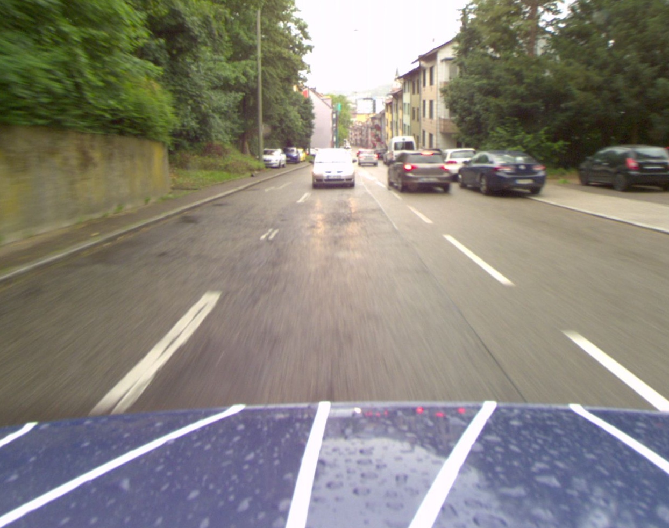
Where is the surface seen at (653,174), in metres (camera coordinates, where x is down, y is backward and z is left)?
(-2.78, -14.95, -9.77)

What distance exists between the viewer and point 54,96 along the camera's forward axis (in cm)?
770

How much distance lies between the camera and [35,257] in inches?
303

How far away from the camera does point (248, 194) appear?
18142 mm

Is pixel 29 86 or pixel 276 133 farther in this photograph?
pixel 276 133

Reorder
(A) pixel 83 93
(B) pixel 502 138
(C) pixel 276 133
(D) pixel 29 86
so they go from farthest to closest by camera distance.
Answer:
(C) pixel 276 133 > (B) pixel 502 138 > (A) pixel 83 93 > (D) pixel 29 86

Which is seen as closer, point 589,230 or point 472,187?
point 589,230

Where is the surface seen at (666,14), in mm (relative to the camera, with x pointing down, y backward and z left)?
(-9514, -17483, -12801)

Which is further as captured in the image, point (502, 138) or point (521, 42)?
point (521, 42)

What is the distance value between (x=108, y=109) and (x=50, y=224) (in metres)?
2.64

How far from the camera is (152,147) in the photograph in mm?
13488

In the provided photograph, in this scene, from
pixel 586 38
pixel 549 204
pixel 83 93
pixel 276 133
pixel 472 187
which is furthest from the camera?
pixel 276 133

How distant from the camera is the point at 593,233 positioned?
953 centimetres

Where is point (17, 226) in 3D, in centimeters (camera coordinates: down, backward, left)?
(-64, -816, 532)

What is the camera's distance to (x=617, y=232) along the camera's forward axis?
9769 mm

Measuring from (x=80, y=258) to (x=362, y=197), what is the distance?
9.35 m

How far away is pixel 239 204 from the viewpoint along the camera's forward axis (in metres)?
15.0

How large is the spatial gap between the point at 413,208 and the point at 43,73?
29.6 feet

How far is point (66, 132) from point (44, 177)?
103 centimetres

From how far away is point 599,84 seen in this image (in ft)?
60.3

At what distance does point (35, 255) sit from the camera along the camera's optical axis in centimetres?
780

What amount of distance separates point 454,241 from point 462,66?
23891 mm

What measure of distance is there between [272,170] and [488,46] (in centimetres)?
1592
